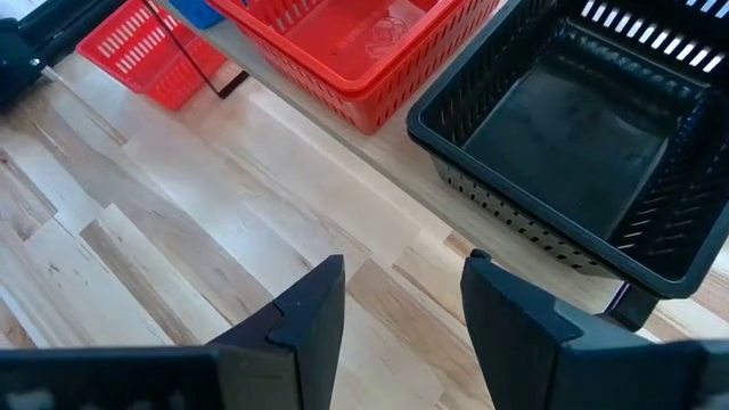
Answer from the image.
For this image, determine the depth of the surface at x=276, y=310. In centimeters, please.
about 7.0cm
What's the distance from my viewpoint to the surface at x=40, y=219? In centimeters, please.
about 38.5cm
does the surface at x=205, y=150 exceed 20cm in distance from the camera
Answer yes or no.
yes
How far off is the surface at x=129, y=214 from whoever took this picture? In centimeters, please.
about 37.8cm
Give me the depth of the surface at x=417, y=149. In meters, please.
about 0.206m
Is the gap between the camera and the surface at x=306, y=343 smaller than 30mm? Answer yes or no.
no
